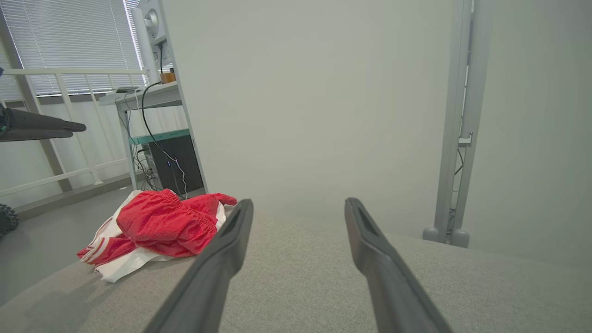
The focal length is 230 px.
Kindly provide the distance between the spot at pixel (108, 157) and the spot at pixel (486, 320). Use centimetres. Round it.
Approx. 301 centimetres
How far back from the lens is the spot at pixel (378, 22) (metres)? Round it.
Approx. 0.54 metres
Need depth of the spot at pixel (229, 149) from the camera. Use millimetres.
Approx. 945 millimetres
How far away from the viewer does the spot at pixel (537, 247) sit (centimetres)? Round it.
Approx. 52 centimetres
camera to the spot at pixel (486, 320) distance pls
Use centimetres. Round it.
Approx. 23 centimetres
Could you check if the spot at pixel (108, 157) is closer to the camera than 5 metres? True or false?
True
